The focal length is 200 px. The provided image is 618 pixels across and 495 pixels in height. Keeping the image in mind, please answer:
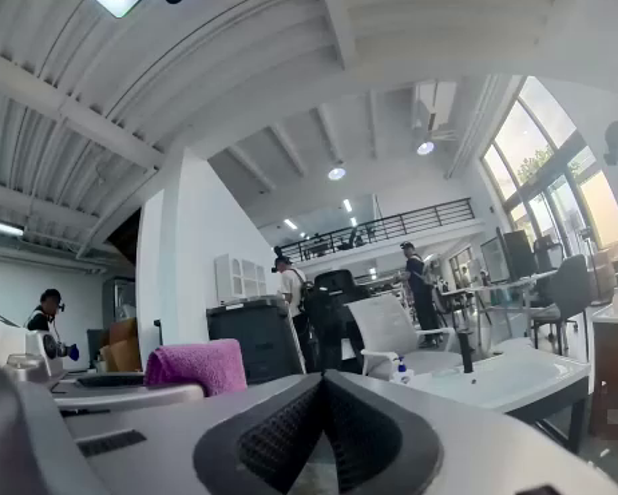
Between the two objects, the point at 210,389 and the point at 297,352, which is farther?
the point at 297,352

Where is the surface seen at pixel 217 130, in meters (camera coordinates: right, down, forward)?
(-0.726, -0.941, 1.465)

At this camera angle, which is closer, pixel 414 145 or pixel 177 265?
pixel 177 265

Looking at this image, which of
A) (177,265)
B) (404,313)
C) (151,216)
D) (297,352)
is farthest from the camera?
(151,216)

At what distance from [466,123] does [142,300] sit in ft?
23.557

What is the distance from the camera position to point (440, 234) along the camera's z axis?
563.3cm

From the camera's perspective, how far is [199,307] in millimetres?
1268

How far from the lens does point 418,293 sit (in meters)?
2.850

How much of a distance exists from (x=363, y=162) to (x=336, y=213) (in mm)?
2004

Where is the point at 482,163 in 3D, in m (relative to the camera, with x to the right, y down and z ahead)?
(4.927, -2.592, 4.610)

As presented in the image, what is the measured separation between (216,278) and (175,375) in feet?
9.419

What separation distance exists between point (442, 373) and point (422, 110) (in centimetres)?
571.8

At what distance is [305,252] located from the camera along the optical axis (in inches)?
265.65

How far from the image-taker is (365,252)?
241.65 inches

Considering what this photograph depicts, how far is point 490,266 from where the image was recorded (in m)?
1.735

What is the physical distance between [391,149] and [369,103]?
6.243 feet

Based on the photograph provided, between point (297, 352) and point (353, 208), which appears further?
point (353, 208)

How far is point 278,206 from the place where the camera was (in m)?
6.937

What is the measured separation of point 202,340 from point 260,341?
0.393 m

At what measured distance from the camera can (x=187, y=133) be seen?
1.590 m

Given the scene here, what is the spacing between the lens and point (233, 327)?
4.206 feet

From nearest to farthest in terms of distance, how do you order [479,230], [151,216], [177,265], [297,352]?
[177,265], [297,352], [151,216], [479,230]

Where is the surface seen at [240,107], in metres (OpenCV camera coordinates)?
(-0.541, -1.104, 1.427)
